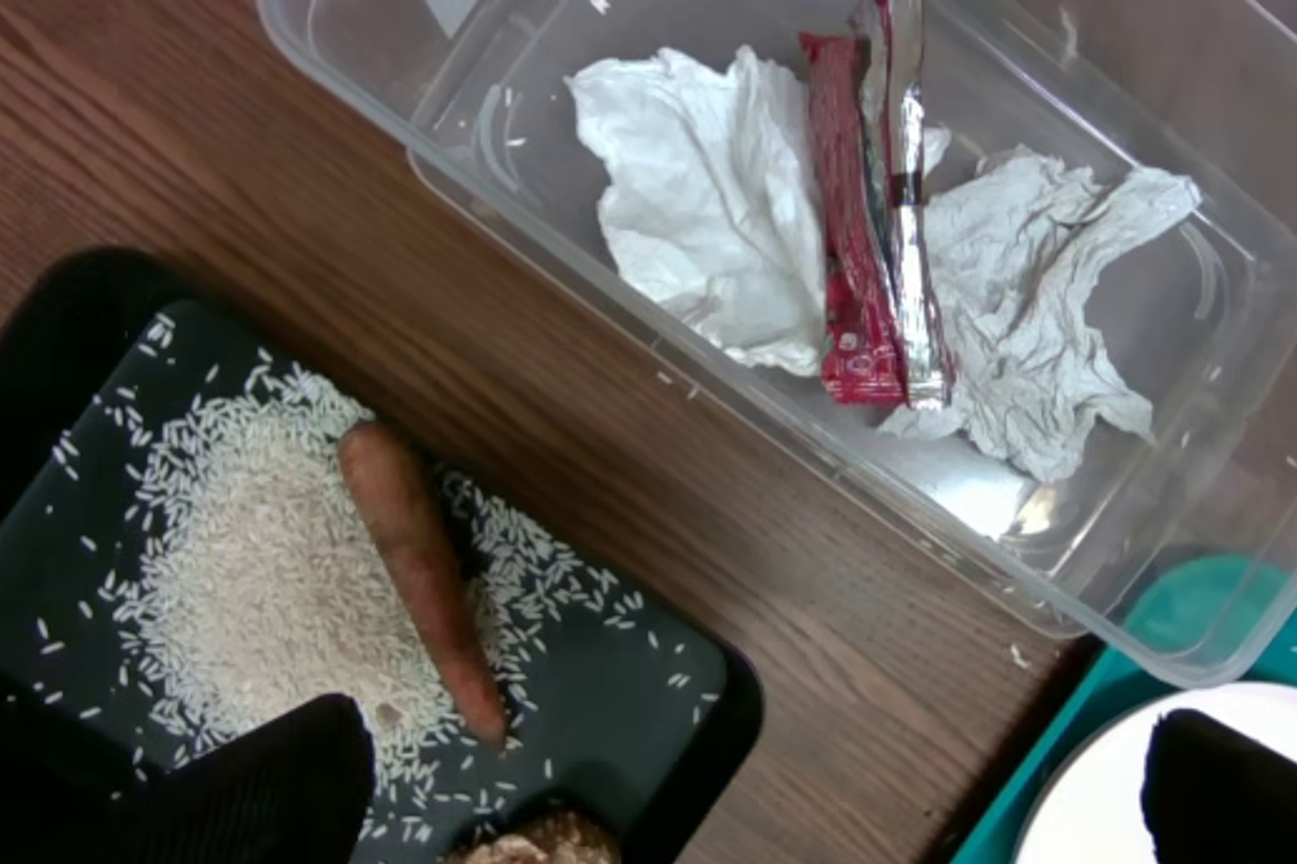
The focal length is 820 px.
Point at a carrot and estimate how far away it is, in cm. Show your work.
Location: (384, 472)
Opposite edges: (361, 427), (504, 725)
Span in pixels = sqrt((504 - 361)**2 + (725 - 427)**2) = 331 px
Real span ~ 11.6 cm
Depth = focal length * real span / span in pixels = 820 * 11.6 / 331 = 28.7 cm
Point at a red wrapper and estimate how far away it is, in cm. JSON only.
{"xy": [862, 374], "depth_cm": 26.8}
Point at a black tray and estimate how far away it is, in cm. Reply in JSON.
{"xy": [644, 765], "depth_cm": 30.8}
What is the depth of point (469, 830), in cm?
30.1
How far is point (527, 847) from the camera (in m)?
0.282
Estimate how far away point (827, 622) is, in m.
0.316
